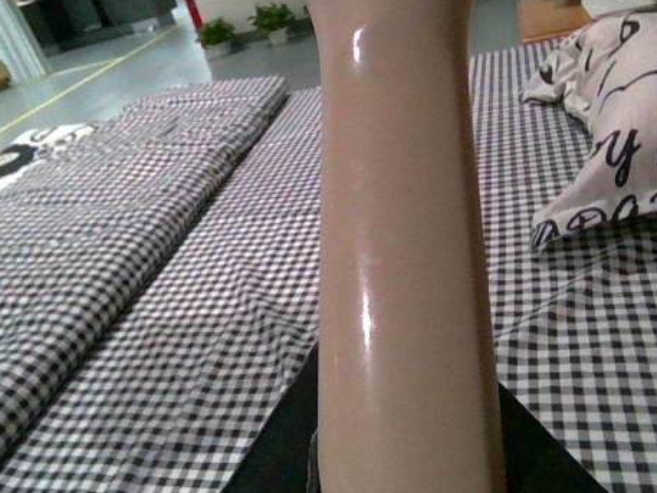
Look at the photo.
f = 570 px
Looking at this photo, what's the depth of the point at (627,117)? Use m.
0.702
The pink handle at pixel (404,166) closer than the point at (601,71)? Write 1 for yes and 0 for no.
1
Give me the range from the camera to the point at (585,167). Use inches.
28.0
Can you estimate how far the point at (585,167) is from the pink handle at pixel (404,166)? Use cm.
71.0
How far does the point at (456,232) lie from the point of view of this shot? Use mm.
78
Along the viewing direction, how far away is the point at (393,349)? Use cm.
7.2
